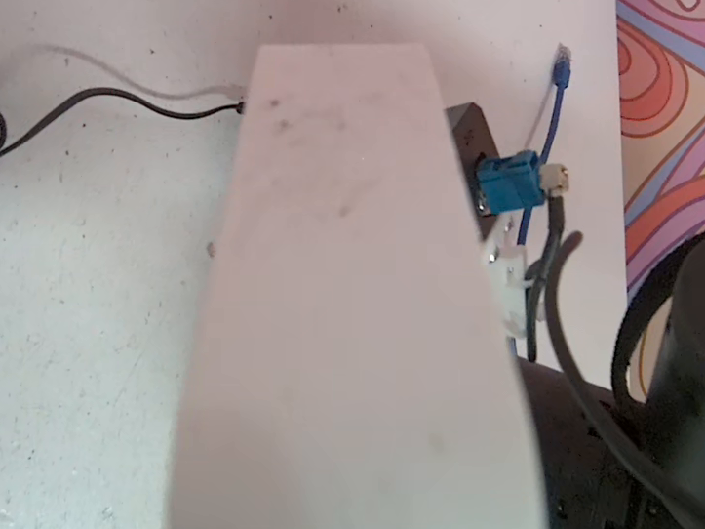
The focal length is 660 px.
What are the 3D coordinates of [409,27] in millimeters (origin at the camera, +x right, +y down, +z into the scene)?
(35, -139, 390)

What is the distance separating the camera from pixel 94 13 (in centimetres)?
22.9

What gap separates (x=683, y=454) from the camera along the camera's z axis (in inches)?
7.00

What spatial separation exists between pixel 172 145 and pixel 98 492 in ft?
0.39

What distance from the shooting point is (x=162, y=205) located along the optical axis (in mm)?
258

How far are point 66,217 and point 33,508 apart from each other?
0.09m

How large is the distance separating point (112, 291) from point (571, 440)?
0.537 ft

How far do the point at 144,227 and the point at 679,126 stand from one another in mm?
678

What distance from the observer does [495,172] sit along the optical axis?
183 mm

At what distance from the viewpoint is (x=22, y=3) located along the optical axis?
209 mm

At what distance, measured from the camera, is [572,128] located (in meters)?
0.60

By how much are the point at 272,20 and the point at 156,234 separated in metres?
0.11

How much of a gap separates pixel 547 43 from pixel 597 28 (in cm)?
14.2

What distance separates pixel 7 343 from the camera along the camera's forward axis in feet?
0.71

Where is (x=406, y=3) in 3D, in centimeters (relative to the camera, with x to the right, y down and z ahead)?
(3.4, -15.3, 38.7)

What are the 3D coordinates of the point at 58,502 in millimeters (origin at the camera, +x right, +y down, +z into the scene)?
(-99, 71, 235)

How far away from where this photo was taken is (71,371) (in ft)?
0.77

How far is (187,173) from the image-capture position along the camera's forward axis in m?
0.27
